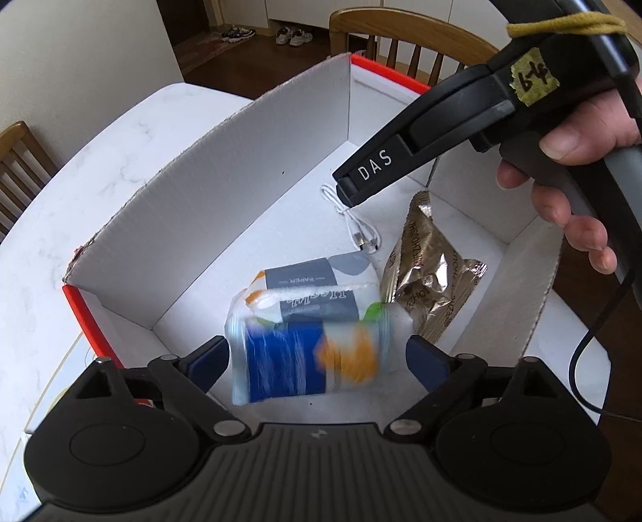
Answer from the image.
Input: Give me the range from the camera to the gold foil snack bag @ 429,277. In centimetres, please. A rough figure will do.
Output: 19 centimetres
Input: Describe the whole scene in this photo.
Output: An open box with a white interior and red edges sits on a marble-patterned table, holding a few packets and a coiled white cable. A hand on the right holds a black device, and black gripper parts fill the bottom of the view. Wooden chairs and some shoes are visible in the background.
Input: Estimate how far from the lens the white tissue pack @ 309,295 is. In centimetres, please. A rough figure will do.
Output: 18 centimetres
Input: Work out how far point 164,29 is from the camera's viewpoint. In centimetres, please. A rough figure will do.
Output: 74 centimetres
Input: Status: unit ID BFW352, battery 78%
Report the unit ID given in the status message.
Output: BFW352
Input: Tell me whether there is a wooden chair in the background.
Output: Yes, there is a wooden chair in the background.
